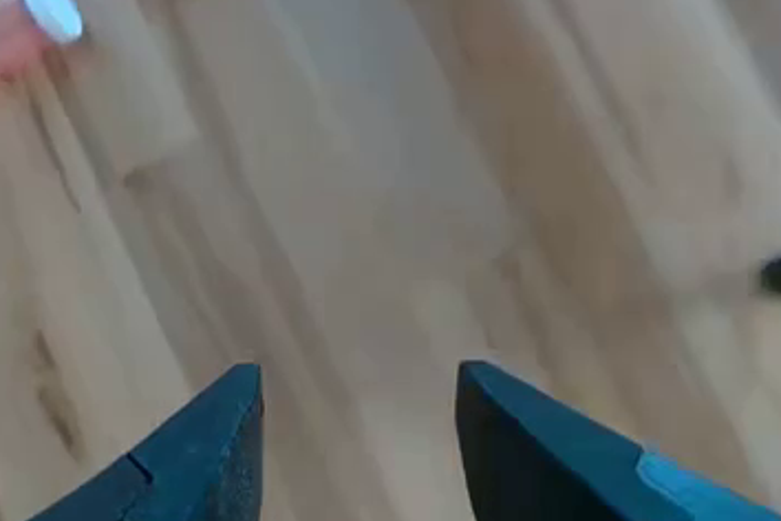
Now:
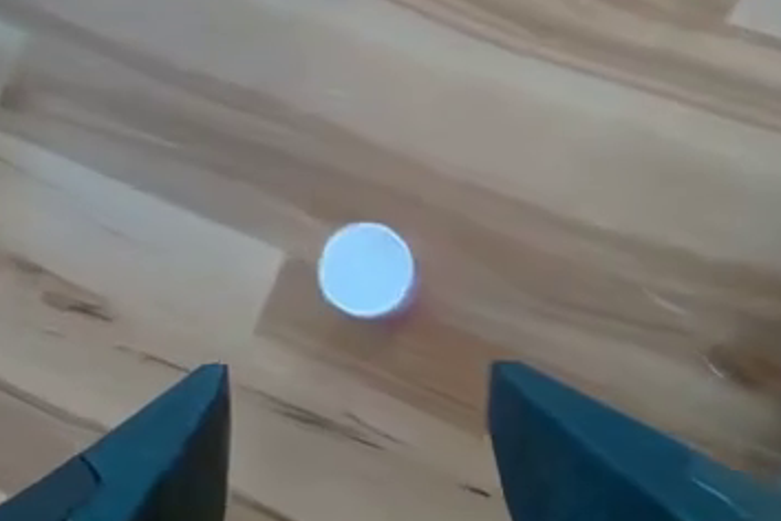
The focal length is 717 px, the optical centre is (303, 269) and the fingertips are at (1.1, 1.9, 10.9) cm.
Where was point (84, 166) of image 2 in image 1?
[150, 305]
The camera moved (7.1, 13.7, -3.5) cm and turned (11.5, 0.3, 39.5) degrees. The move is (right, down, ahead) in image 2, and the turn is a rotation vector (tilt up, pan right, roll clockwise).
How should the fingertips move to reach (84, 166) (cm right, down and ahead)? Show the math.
In image 1: (150, 305)
Lens distortion: small
Without the rotation = (150, 305) rotated by (-11.5, -0.3, -39.5) degrees = (249, 537)
Shift in y = 537 - 166 = 371 px
Pixels from centre = 537 - 269 = 268 px
Depth = (focal length * move down - pixels from centre * move ahead) / shift = (717 * 13.7 - 268 * (-3.5)) / 371 = (9822.9 - (-938)) / 371 = 10760.9 / 371 = 29.0 cm
Right of the camera = (x - centre x) * depth / focal length = (84 - 303) * 29.0 / 717 = -8.9 cm
Down from the camera = (y - centre y) * depth / focal length = (166 - 269) * 29.0 / 717 = -4.2 cm
Offset = (right, down, depth) - fingertips = (-8.9, -4.2, 29.0) - (1.1, 1.9, 10.9) = (-10.0, -6.1, 18.1) cm
Between the fingers? no
